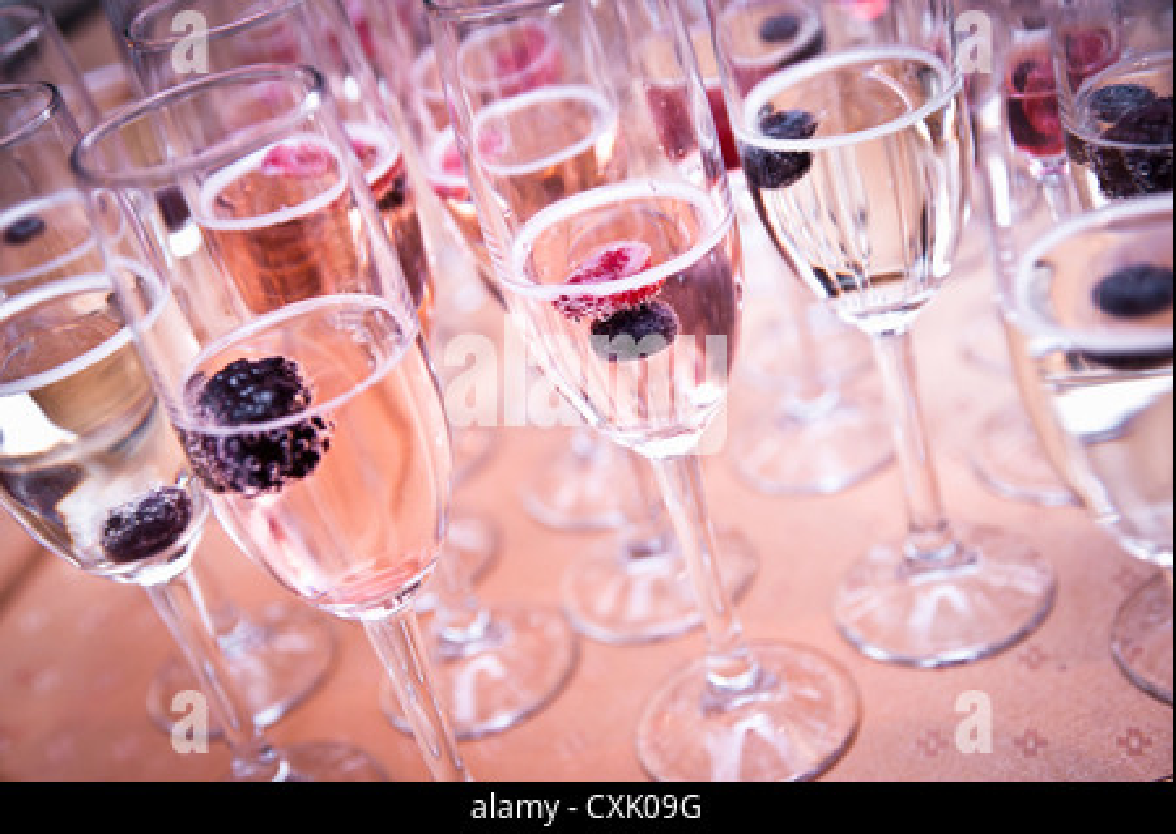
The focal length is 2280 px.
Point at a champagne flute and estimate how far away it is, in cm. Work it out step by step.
Position in the image: (288, 349)
Endpoints: (189, 82), (450, 777)
Span in pixels = √((450 − 189)² + (777 − 82)²) = 742 px
Real span ≈ 15.5 cm
Depth = focal length × real span / span in pixels = 2280 × 15.5 / 742 = 47.6 cm
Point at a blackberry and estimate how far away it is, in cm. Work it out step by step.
Position in the image: (246, 409)
Endpoints: (246, 495), (262, 359)
Span in pixels = √((262 − 246)² + (495 − 359)²) = 137 px
Real span ≈ 2.8 cm
Depth = focal length × real span / span in pixels = 2280 × 2.8 / 137 = 46.6 cm
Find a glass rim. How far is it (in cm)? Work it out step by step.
Position in the image: (202, 155)
Endpoints: (74, 171), (325, 82)
Span in pixels = √((325 − 74)² + (171 − 82)²) = 266 px
Real span ≈ 5.4 cm
Depth = focal length × real span / span in pixels = 2280 × 5.4 / 266 = 46.3 cm
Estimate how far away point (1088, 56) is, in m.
0.47
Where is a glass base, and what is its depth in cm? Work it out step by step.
Position in the image: (751, 722)
Endpoints: (638, 746), (855, 701)
Span in pixels = √((855 − 638)² + (746 − 701)²) = 222 px
Real span ≈ 5.4 cm
Depth = focal length × real span / span in pixels = 2280 × 5.4 / 222 = 55.5 cm
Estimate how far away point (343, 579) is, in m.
0.48
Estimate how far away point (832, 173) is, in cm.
50.9
